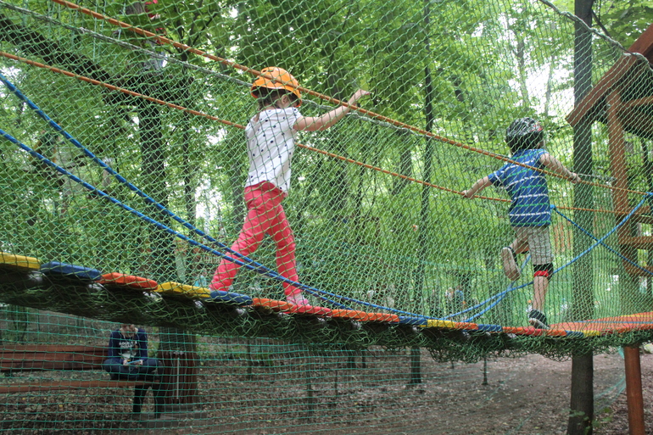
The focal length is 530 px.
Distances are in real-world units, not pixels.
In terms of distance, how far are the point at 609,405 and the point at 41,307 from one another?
6005 mm

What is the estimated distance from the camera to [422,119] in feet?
11.6

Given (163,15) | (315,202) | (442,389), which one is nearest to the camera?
(315,202)

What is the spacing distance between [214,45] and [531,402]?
5128 mm

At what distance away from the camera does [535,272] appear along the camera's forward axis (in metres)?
2.98

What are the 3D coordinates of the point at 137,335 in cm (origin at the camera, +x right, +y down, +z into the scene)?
(-137, 86, 385)

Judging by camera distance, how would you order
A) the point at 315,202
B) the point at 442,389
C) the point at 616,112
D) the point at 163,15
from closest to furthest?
1. the point at 315,202
2. the point at 163,15
3. the point at 616,112
4. the point at 442,389

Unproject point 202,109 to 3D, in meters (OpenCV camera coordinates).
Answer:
(-0.64, -0.55, 2.71)

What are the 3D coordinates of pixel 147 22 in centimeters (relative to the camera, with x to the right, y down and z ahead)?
(-103, -113, 306)

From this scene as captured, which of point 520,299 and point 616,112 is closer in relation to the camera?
point 520,299

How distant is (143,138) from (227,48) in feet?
2.56

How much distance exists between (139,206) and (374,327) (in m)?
1.34

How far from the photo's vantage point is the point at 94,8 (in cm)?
310

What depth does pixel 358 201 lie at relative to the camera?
297 centimetres

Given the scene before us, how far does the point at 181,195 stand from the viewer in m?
2.63

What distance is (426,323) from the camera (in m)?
2.34

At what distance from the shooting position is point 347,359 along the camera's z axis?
18.9 feet

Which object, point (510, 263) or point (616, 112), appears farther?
point (616, 112)

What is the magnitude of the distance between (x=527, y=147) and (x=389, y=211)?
0.86 metres

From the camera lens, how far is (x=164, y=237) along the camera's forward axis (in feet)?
8.97

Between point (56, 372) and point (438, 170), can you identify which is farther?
point (56, 372)

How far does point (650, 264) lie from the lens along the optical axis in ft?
13.4

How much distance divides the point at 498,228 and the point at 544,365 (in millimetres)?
6043
